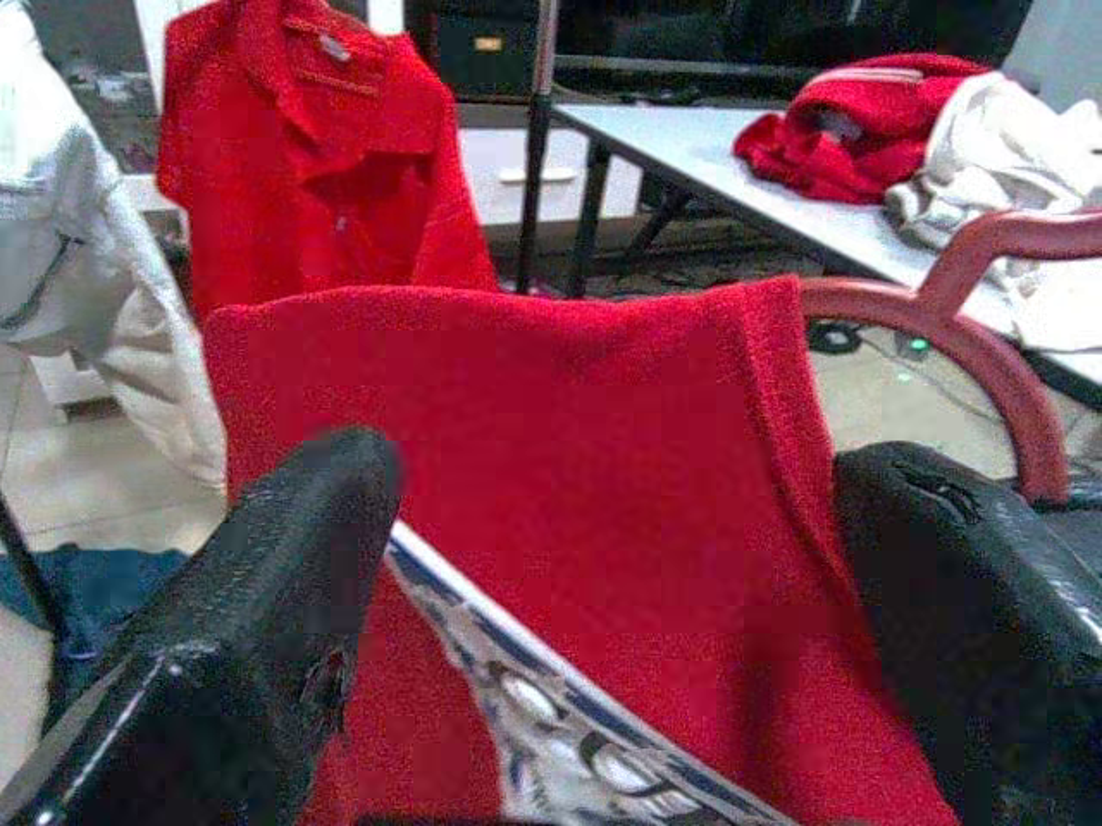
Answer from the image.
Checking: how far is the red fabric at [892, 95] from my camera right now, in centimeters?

Approx. 72.1 cm

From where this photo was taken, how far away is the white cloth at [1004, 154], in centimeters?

Approx. 60.0 cm

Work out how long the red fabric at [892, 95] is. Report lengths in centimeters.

Approx. 21.3 cm

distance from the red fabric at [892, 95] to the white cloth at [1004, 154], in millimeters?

Approx. 164 mm

